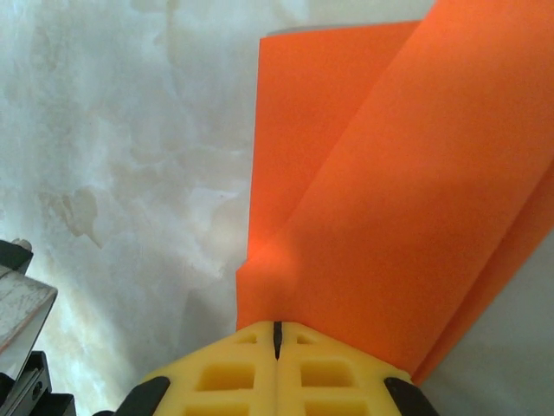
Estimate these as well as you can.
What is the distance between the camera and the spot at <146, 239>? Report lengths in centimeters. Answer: 13.5 cm
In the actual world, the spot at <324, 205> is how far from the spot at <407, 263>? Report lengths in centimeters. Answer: 2.2 cm
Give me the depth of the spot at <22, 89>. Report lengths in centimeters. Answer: 20.4 cm
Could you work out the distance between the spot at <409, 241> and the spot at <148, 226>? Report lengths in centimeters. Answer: 10.1 cm
